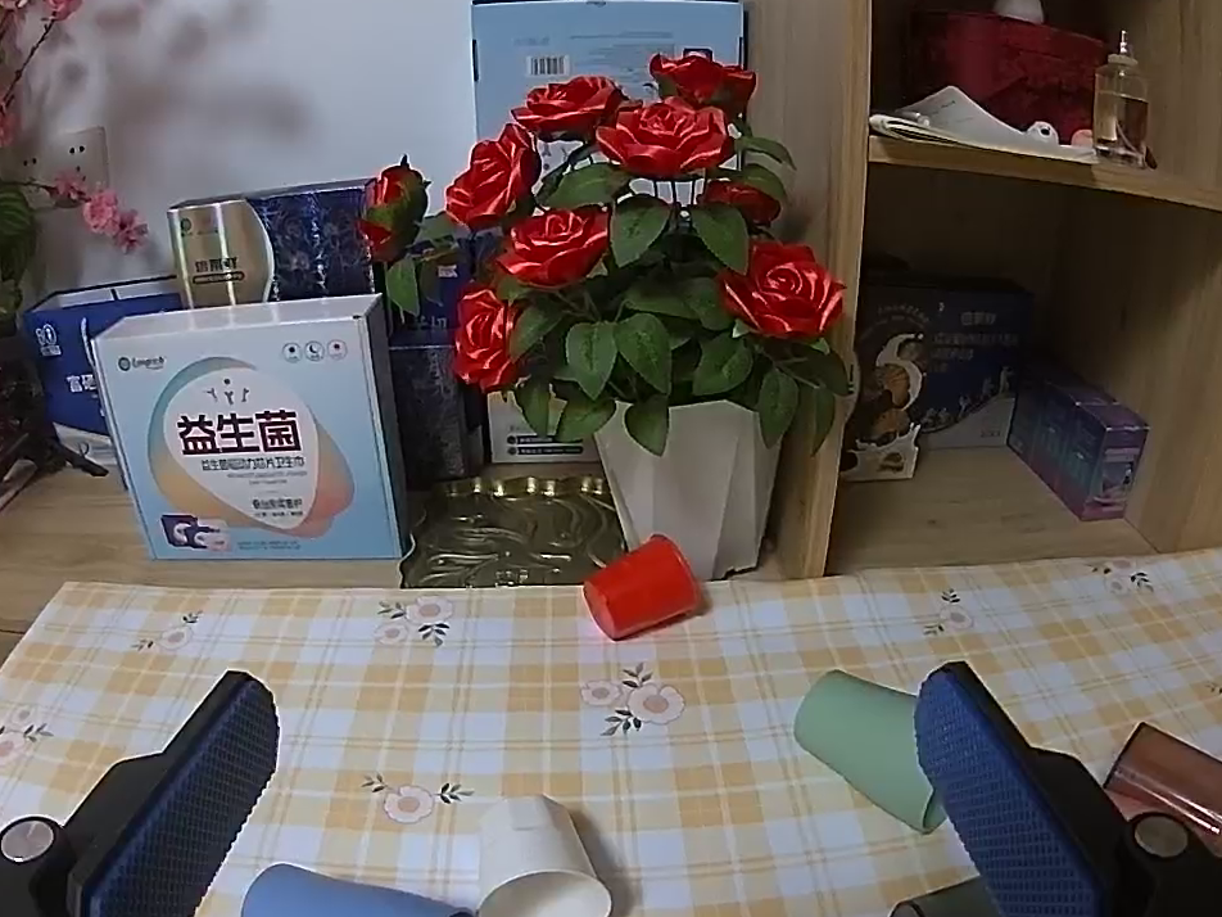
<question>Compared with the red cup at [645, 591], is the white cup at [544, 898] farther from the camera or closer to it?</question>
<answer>Closer</answer>
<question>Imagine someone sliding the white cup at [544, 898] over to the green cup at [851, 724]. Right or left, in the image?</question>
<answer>Right</answer>
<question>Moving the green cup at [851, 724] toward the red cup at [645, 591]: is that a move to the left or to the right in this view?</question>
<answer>Left</answer>
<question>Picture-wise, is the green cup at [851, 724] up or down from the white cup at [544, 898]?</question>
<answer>Up</answer>
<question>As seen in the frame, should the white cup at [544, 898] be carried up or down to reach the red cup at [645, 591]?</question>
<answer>Up</answer>
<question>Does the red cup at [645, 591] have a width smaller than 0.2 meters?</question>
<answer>Yes</answer>
